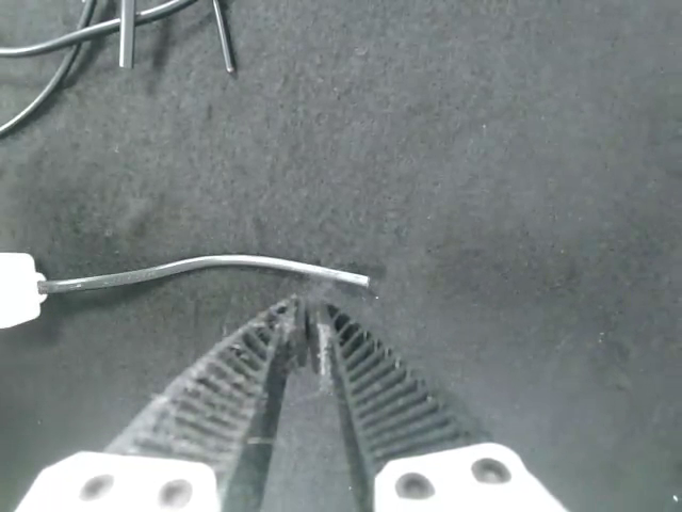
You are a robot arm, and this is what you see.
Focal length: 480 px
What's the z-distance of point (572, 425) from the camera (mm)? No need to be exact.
203 mm
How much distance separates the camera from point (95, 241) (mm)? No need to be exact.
198 mm
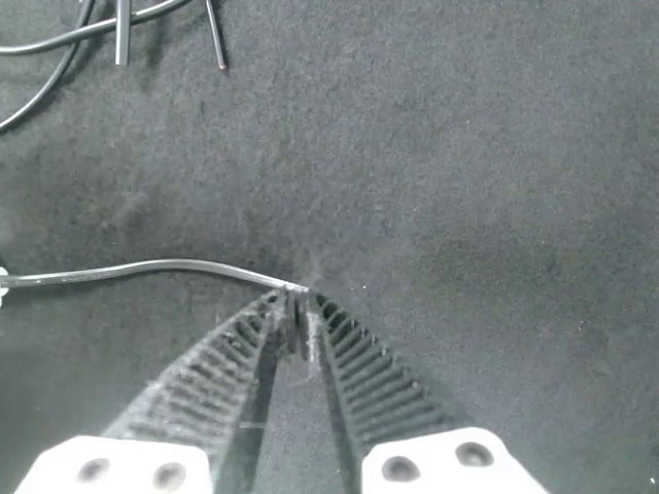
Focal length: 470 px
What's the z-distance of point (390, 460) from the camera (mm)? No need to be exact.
77 mm
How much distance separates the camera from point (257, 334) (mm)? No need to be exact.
115 mm
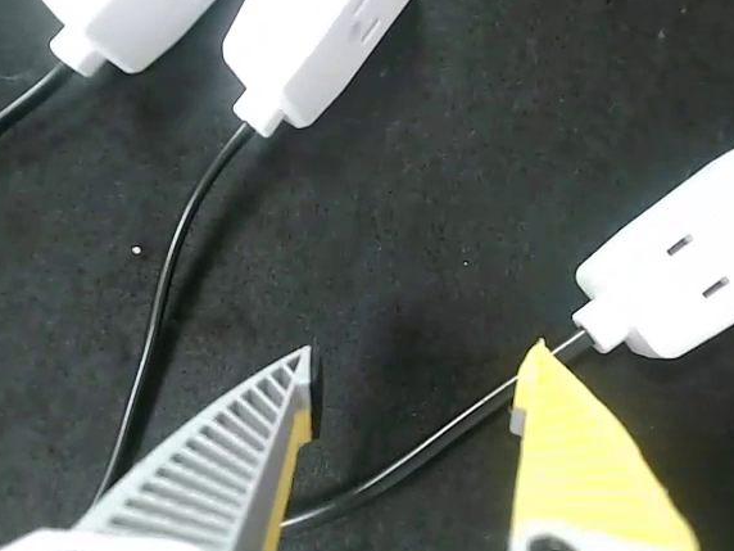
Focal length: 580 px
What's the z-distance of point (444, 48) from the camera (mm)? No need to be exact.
155 mm
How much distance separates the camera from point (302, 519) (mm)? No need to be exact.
151 mm
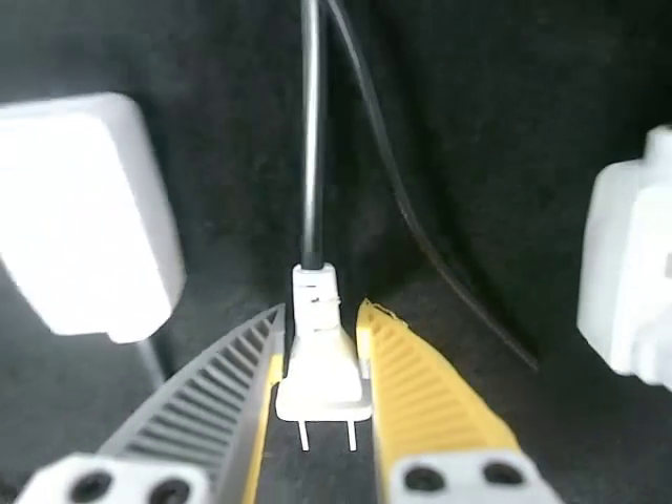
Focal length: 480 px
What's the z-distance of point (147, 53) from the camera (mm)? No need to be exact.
102 mm
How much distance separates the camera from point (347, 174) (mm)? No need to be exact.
116 mm
